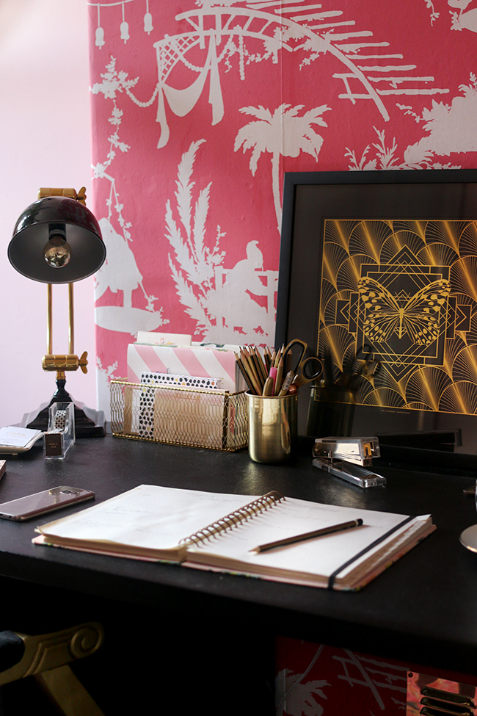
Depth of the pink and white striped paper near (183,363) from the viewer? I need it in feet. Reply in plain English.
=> Its depth is about 4.4 feet.
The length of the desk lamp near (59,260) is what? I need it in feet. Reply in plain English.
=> Around 1.2 feet, longest side.
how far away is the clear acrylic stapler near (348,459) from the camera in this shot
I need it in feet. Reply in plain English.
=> Somewhere near 3.9 feet.
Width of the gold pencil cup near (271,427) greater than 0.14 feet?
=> yep
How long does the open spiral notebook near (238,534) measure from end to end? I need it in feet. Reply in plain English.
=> My estimate is 1.4 feet.
